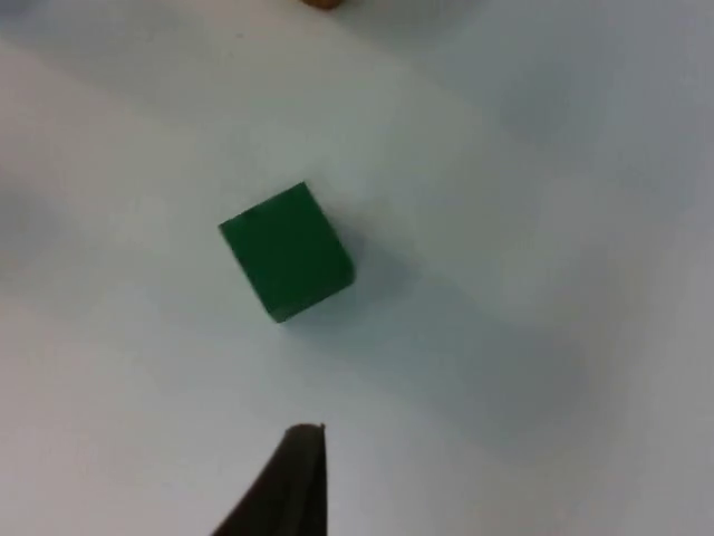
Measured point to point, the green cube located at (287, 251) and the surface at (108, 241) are 4.5in apart.
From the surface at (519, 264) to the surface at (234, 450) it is 7.3in.
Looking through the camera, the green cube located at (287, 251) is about 13.1in away.
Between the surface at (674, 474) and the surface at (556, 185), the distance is 6.6in.
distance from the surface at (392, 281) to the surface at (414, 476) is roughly 4.1in
